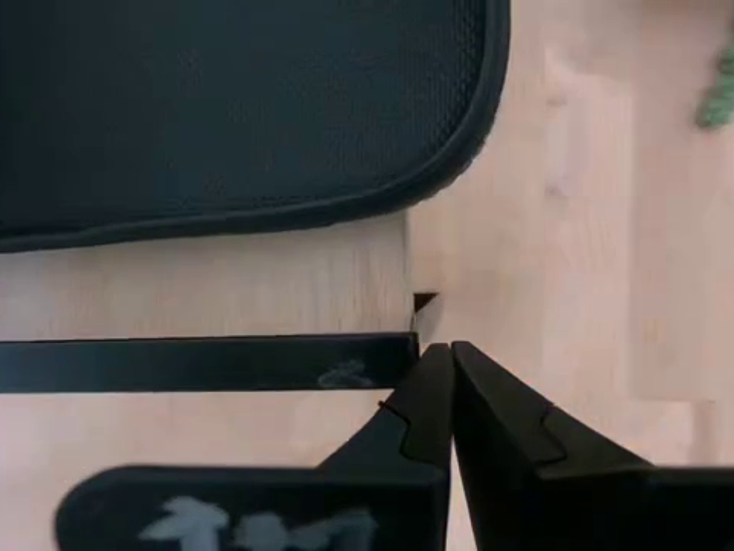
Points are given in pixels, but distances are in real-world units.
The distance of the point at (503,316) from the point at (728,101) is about 0.17 m.
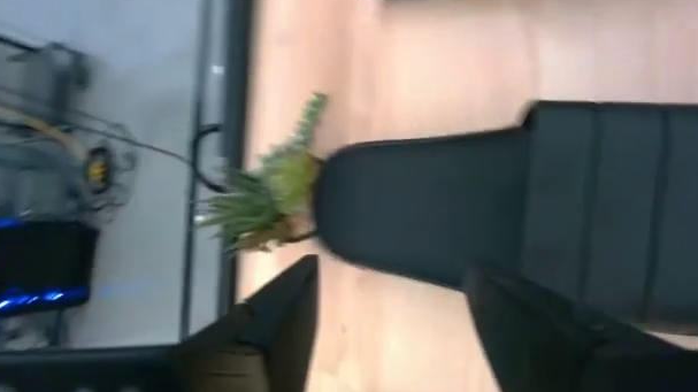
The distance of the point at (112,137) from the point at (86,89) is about 0.45 m.
